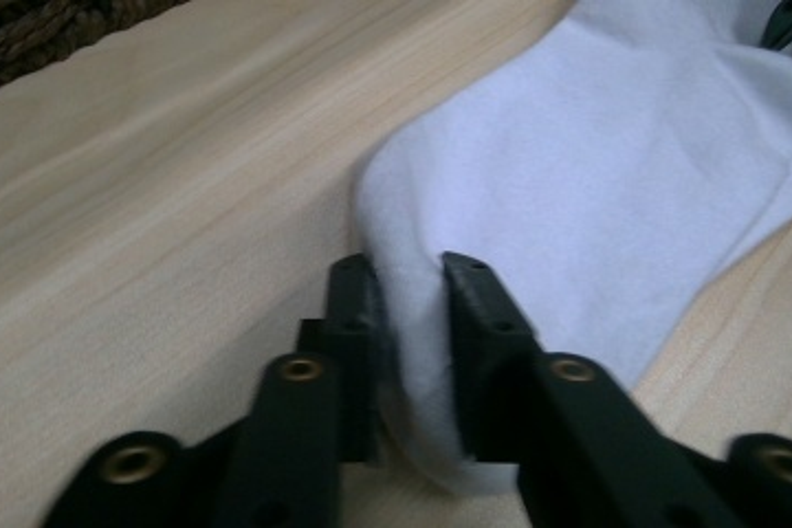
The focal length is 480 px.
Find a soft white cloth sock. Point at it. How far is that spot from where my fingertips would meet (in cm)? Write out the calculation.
Where the fingertips would meet: pixel (405, 295), depth: about 11.4 cm
Soft white cloth sock: pixel (612, 166), depth: about 12.7 cm
Ahead = object depth - fingertip depth = 12.7 - 11.4 = 1.3 cm
Right of the fingertips: about 5.6 cm
Down from the fingertips: about -3.4 cm
Total distance = sqrt(ahead^2 + right^2 + down^2) = sqrt(1.3^2 + 5.6^2 + (-3.4)^2) = 6.7 cm
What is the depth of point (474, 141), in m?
0.123
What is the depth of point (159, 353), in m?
0.108
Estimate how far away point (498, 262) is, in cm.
10.4
